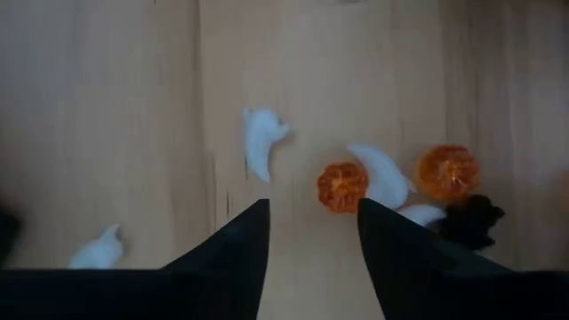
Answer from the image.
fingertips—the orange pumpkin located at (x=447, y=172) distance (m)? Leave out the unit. 0.061
